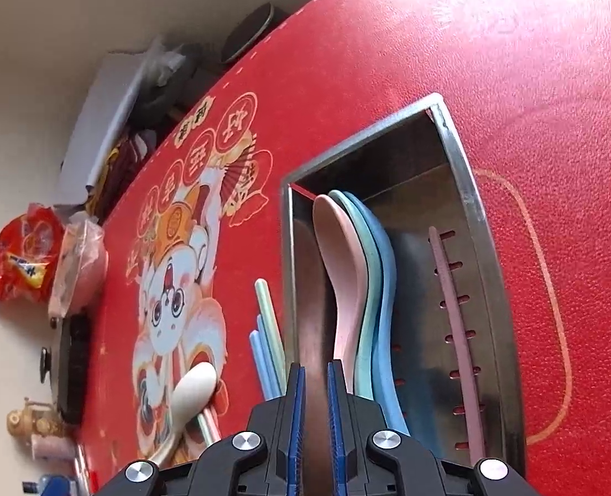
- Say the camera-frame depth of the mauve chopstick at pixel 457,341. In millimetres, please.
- 132 mm or so.
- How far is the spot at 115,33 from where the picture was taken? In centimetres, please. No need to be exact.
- The spot at 115,33 sits about 89 cm away.
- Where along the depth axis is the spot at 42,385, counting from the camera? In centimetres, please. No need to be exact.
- About 64 cm.
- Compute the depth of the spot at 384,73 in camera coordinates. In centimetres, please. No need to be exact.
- Around 22 cm.
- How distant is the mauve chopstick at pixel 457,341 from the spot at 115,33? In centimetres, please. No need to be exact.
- I'd say 133 cm.
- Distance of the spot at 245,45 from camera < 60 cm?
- Nope
